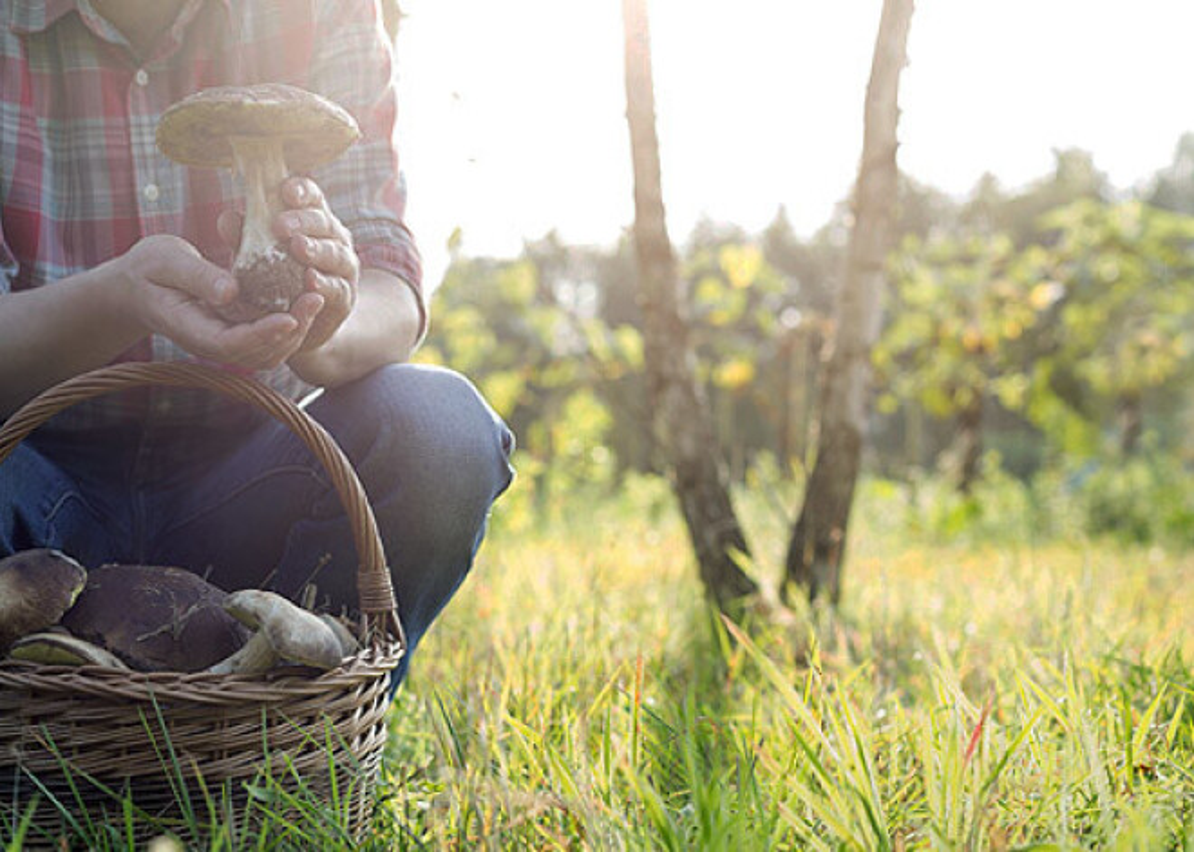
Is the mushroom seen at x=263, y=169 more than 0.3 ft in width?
yes
